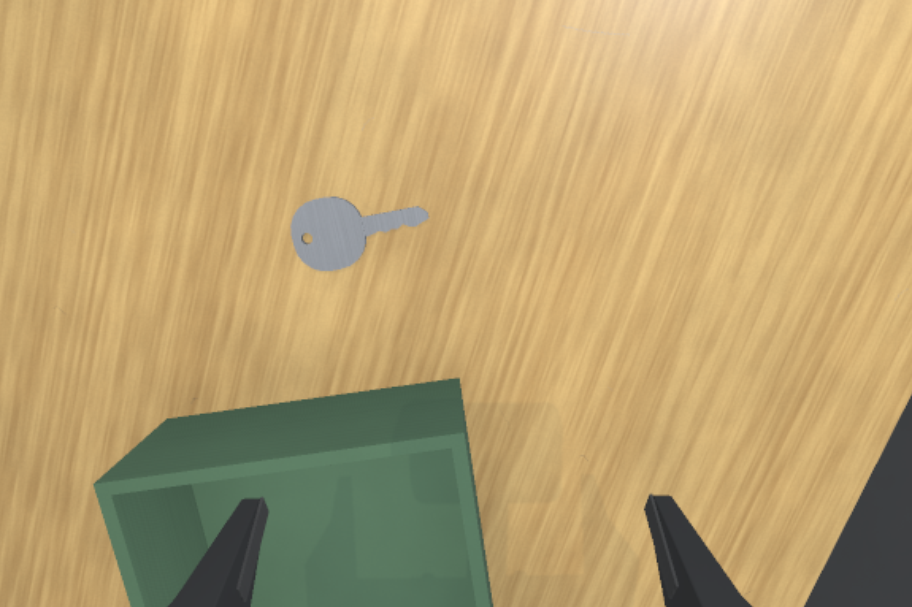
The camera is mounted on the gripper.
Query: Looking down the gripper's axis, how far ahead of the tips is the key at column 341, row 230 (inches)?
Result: ~4.0 in.
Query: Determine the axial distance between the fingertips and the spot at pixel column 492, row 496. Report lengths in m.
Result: ~0.057 m.
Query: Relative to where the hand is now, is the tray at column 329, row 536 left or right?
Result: Left.
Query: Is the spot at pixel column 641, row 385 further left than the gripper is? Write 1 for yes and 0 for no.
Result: 0
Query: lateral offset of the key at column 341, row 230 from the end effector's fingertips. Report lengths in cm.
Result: Left 3.9 cm.
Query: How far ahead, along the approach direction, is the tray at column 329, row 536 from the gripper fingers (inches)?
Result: ~1.8 in.
